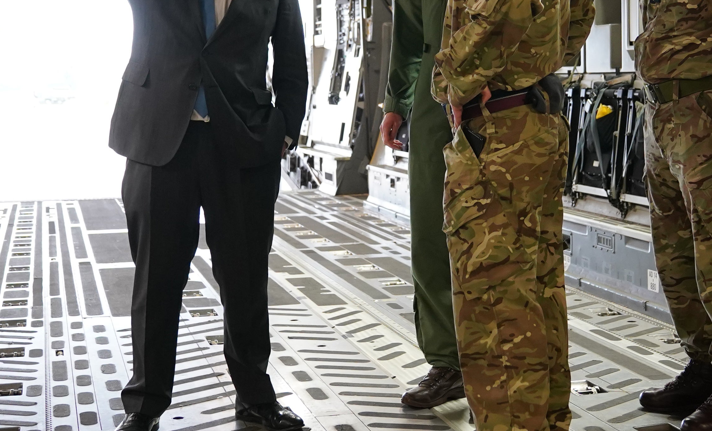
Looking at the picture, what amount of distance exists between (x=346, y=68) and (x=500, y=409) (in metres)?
9.36

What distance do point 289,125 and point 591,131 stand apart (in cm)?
330

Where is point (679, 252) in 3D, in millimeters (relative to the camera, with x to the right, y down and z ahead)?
(1235, 135, 3915)

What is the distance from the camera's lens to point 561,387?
3161mm

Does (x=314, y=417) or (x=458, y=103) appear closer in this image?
(x=458, y=103)

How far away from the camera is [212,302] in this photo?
5.98 m

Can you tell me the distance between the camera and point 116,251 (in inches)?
310

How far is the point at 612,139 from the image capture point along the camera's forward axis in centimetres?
639

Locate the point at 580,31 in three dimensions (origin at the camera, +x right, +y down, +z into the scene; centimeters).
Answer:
(74, -61, 328)

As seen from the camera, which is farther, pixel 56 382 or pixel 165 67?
pixel 56 382

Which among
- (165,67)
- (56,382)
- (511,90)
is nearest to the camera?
(511,90)

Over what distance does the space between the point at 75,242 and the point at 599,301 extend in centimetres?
434

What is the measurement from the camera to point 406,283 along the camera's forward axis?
258 inches

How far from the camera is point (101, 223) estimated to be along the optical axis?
9484 millimetres

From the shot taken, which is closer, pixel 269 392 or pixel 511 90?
pixel 511 90

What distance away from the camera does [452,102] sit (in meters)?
2.92

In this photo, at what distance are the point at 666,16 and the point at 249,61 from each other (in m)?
1.57

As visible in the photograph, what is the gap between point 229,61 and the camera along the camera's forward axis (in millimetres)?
3594

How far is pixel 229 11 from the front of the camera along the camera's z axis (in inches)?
141

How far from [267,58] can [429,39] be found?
0.69 meters

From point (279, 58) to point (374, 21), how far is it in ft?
24.3

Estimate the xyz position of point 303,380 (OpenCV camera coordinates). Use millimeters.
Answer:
(-226, 697, 4465)

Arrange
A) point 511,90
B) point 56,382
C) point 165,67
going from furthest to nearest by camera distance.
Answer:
point 56,382
point 165,67
point 511,90
